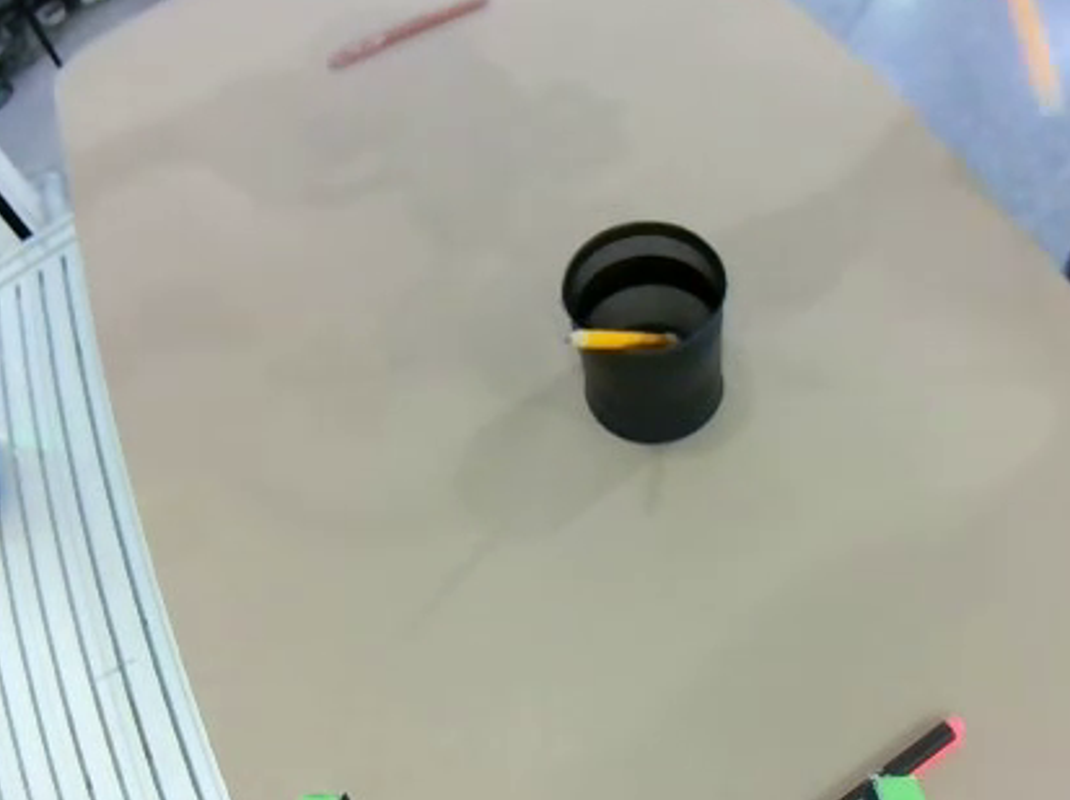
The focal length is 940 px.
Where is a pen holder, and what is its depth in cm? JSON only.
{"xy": [641, 275], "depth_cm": 50.2}
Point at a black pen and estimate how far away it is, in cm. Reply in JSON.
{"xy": [941, 739], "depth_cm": 44.9}
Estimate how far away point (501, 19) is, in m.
0.69
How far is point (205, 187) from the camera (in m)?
0.66
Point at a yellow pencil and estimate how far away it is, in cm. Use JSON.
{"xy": [597, 340], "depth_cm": 45.3}
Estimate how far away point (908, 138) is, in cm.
60.0
